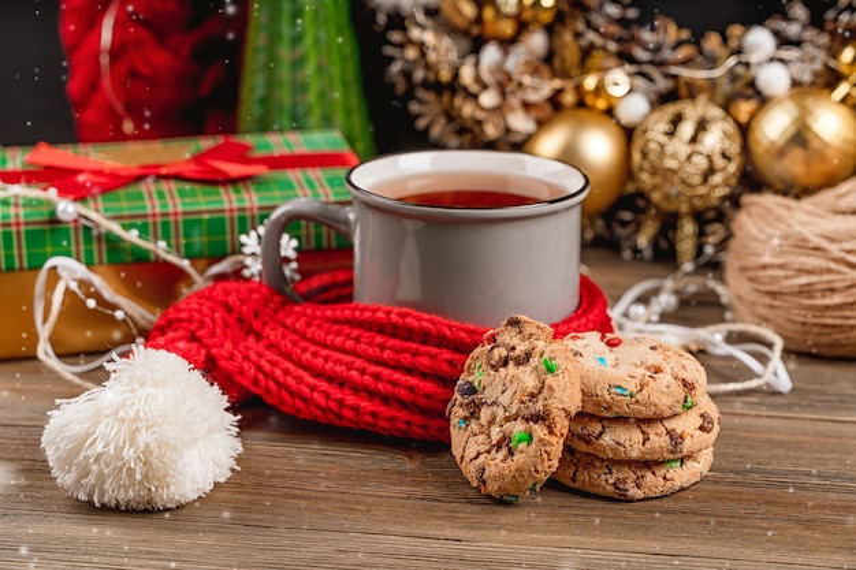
[request] I'm wondering whether the white pom pom at pixel (x=142, y=436) is less wide than 100 mm. (yes/no)
[reply] yes
[request] Could you tell me whether the gold textured ornament at pixel (x=684, y=167) would fit into a gap 30 mm wide? (yes/no)
[reply] no
[request] For my depth test, please say which of the gold textured ornament at pixel (x=684, y=167) and the white pom pom at pixel (x=142, y=436) is the farther object.
[reply] gold textured ornament
[request] From end to end, how long is the stack of cookies at pixel (x=581, y=413) (millimeters)?
[reply] 97
[request] how long is the gold textured ornament at pixel (x=684, y=167) actually, not in the image
(Unit: millimeters)
[reply] 82
[request] The white enamel mug at pixel (x=454, y=235) — real length (millimeters)?
[reply] 122
